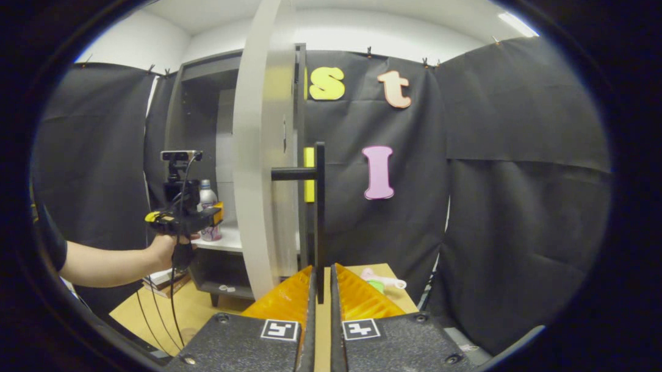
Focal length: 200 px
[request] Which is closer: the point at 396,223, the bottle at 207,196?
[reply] bottle at 207,196
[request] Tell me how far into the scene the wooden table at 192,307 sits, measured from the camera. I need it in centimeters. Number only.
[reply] 39
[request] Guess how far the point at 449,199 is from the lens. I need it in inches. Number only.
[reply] 31
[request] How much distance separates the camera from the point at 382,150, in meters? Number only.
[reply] 0.79
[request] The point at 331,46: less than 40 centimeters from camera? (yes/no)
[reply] no
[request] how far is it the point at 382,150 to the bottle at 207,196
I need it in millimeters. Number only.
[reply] 676
